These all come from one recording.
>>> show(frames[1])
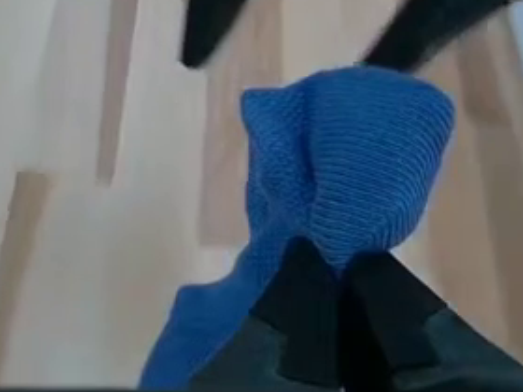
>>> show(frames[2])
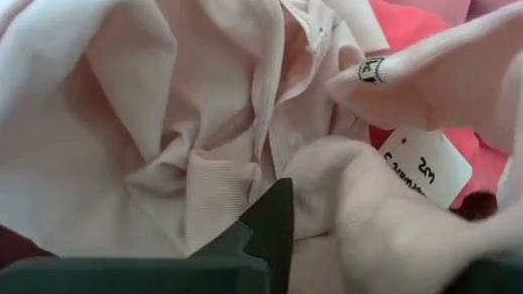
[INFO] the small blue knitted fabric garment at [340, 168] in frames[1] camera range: 102 mm
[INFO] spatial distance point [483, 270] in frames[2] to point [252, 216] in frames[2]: 49 mm
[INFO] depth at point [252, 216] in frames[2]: 78 mm
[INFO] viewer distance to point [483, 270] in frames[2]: 38 mm
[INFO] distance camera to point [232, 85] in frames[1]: 342 mm
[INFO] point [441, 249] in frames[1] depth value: 348 mm
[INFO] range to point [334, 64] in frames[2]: 111 mm
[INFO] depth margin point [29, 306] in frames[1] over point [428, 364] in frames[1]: 191 mm
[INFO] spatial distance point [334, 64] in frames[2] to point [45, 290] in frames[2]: 99 mm
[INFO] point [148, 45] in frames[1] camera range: 332 mm
